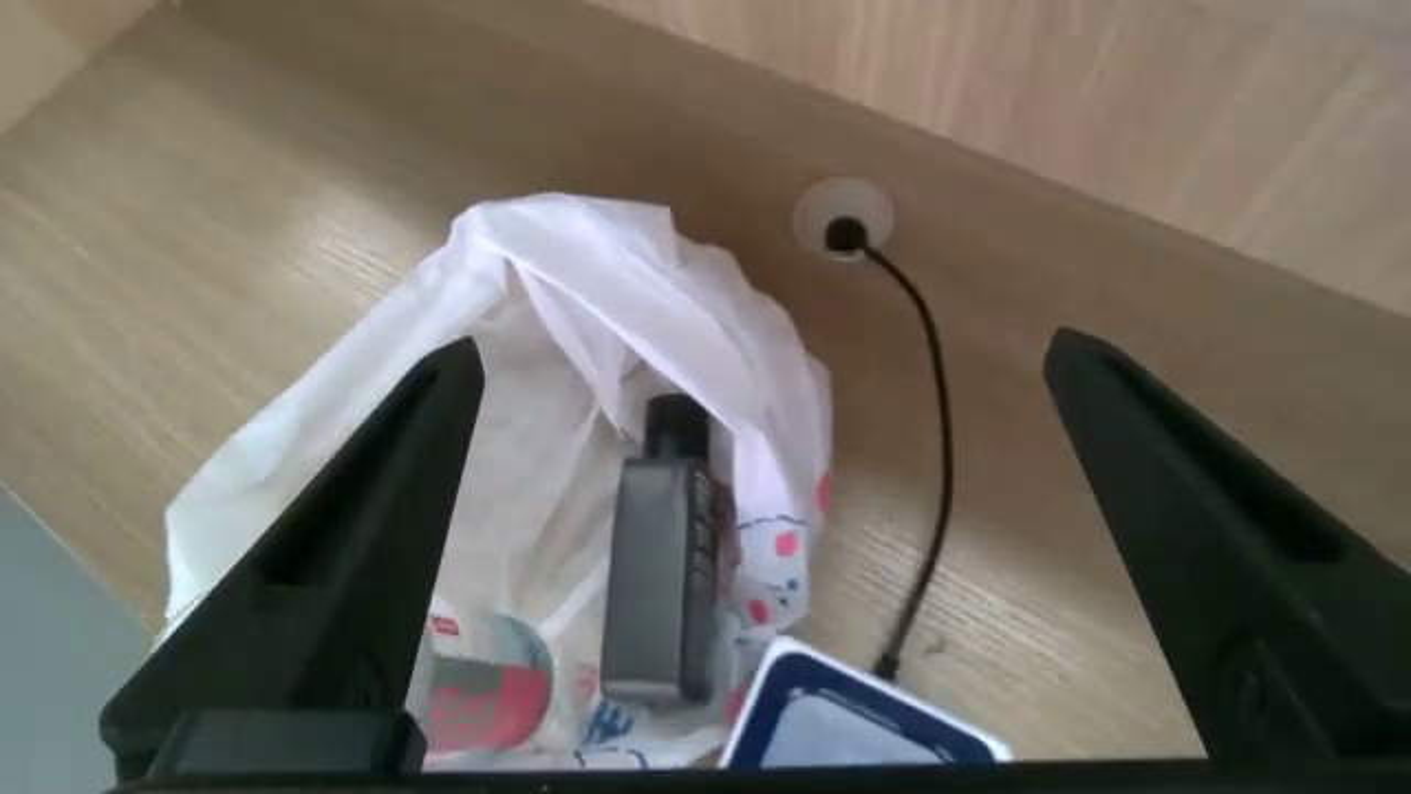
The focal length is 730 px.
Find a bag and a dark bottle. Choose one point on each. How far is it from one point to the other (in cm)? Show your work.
Bag: pixel (614, 316), depth ~ 31.7 cm
Dark bottle: pixel (658, 631), depth ~ 28.6 cm
Difference in the image plane ~ 13.0 cm
Depth difference = 31.7 - 28.6 = 3.1 cm
Total distance = sqrt(difference in the image plane**2 + depth difference**2) = sqrt(13.0**2 + 3.1**2) = 13.4 cm
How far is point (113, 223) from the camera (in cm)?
50.5
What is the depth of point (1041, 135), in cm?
41.9
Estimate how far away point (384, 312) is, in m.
0.379
